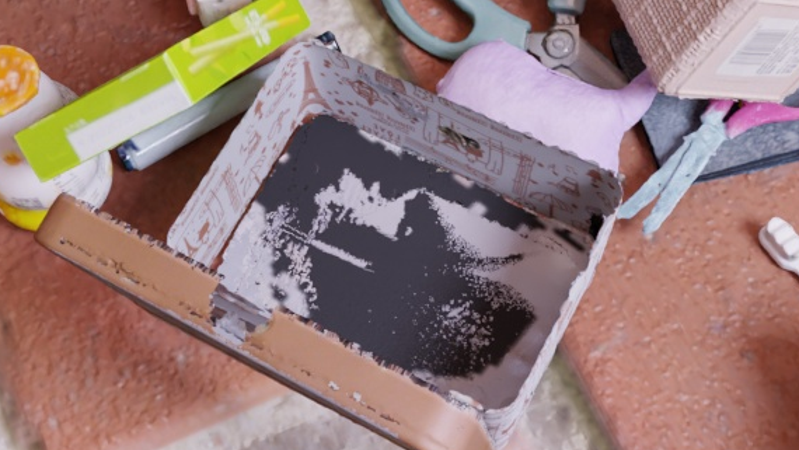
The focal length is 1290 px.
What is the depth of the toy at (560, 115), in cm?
64.5
